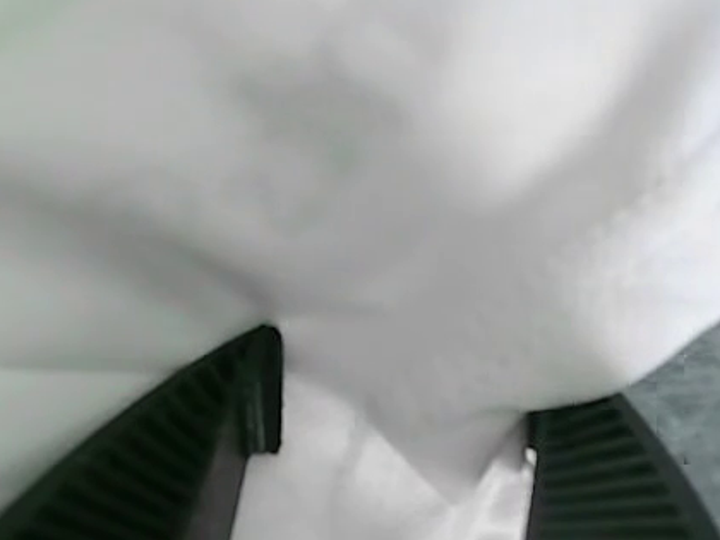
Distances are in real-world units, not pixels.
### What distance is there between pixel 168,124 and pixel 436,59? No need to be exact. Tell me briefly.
Estimated: 42 mm.

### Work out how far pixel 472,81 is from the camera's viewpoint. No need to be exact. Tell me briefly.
115 mm, roughly.

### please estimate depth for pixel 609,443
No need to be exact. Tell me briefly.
Estimated at 99 mm.

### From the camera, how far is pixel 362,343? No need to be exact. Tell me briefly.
Estimated at 132 mm.

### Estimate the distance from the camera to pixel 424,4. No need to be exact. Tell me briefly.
113 mm from the camera.

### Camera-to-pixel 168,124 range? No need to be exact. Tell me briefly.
It's 119 mm away.

